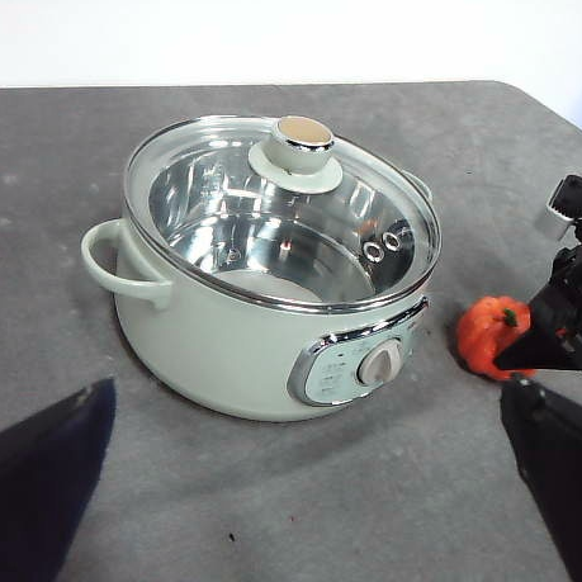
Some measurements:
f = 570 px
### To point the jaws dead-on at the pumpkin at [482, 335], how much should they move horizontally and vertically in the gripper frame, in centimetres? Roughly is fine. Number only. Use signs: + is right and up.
(15, -15)

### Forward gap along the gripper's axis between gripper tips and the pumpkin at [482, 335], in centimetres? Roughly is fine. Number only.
35

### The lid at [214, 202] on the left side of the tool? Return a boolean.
True

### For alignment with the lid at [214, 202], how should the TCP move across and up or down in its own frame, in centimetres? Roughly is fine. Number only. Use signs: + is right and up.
(-8, -4)

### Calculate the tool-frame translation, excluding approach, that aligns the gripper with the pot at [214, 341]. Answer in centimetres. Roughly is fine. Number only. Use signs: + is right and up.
(-6, -10)

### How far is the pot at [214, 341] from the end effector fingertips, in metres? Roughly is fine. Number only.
0.25

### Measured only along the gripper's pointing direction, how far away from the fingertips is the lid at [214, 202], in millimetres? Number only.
377

